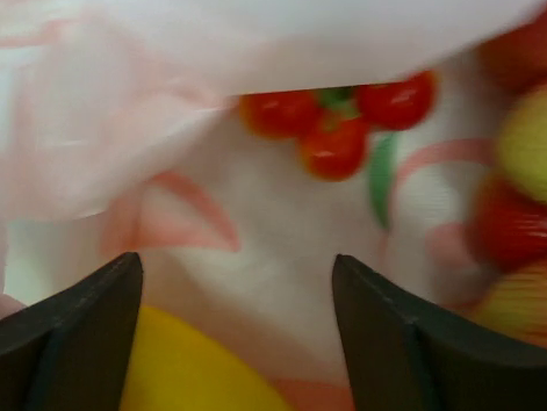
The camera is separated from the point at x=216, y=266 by 18 cm.
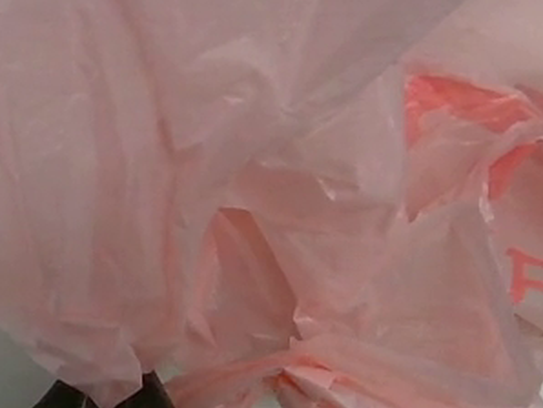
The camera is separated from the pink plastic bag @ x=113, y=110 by 14 cm.
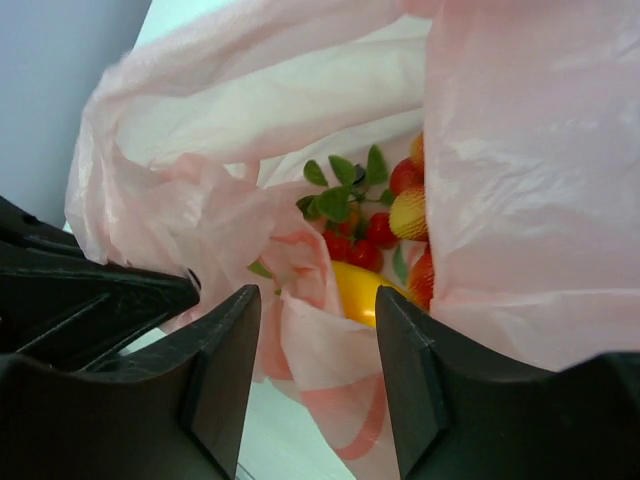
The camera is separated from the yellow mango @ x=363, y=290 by 25 cm.
